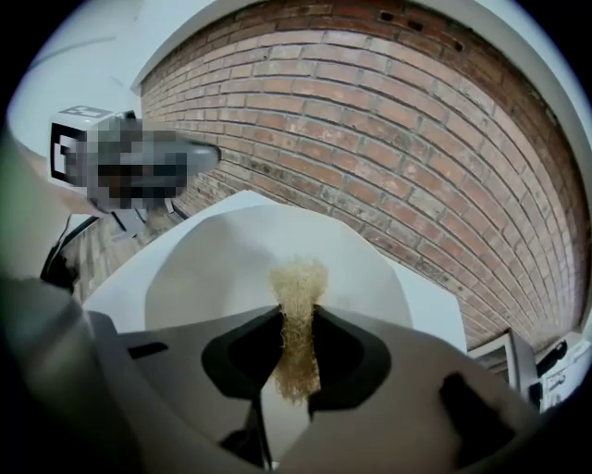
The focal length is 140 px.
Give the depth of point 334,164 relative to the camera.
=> Approximately 38.9 cm.
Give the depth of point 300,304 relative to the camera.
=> Approximately 9.2 cm.
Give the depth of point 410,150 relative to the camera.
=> Approximately 27.2 cm.
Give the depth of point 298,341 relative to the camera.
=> Approximately 8.2 cm.
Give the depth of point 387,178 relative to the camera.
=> Approximately 34.0 cm.
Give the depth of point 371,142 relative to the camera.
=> Approximately 30.9 cm.
